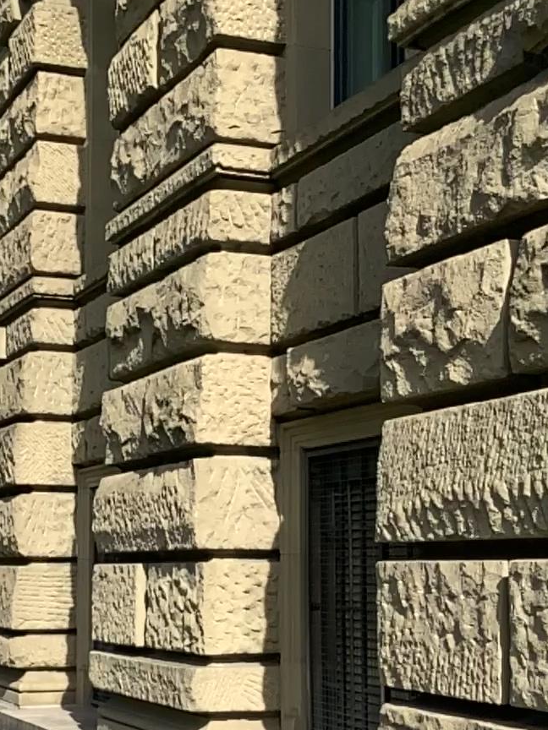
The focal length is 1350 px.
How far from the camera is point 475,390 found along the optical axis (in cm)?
441

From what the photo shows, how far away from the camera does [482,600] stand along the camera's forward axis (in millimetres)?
4249

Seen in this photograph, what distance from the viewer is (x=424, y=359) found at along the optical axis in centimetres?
470

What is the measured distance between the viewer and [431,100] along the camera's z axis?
193 inches

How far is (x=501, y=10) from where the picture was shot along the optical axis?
4586mm
